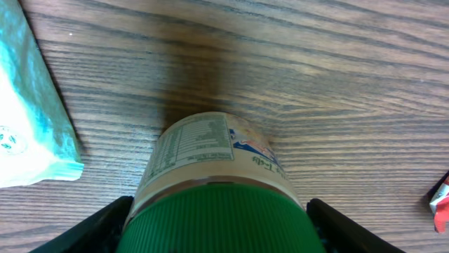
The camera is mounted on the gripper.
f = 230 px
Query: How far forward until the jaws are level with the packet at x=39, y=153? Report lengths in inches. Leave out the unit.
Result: 0.6
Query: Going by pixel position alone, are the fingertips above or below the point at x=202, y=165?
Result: below
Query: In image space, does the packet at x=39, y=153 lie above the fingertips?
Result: yes
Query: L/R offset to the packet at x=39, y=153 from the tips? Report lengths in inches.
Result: 3.3 to the left
